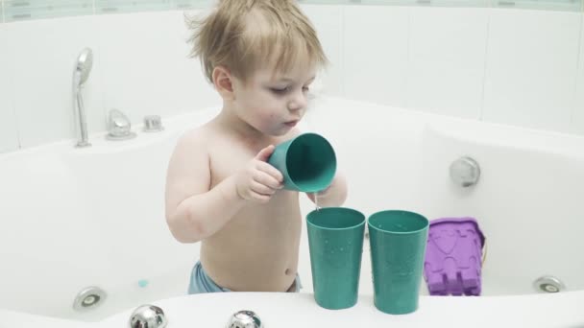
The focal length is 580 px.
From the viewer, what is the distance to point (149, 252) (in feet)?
4.69

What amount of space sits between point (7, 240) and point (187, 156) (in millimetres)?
548

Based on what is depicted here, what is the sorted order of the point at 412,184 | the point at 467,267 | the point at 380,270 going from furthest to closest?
the point at 412,184, the point at 467,267, the point at 380,270

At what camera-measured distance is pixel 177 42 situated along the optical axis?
1576 millimetres

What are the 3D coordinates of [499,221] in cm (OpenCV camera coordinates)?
(49, 14, 136)

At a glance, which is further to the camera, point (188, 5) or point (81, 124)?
point (188, 5)

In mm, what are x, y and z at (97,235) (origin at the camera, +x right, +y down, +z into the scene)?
(-454, 167, 1342)

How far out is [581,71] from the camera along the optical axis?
4.10ft

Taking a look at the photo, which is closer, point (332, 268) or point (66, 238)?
point (332, 268)

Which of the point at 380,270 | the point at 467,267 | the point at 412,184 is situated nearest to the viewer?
the point at 380,270

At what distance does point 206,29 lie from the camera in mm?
840

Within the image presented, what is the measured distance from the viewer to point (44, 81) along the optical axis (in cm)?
130

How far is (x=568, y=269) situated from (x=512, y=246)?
132mm

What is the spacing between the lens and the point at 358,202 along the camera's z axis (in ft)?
5.22

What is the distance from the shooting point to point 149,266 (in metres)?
1.44

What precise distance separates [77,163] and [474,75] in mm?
977

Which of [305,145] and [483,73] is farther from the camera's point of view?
[483,73]

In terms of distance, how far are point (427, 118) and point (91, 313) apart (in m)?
0.96

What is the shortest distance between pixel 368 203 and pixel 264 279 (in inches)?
26.9

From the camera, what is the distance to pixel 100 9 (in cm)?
139

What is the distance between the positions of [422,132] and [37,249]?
0.96 m

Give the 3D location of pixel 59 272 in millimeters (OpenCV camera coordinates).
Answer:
(-515, 241, 1271)

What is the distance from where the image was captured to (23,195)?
48.3 inches
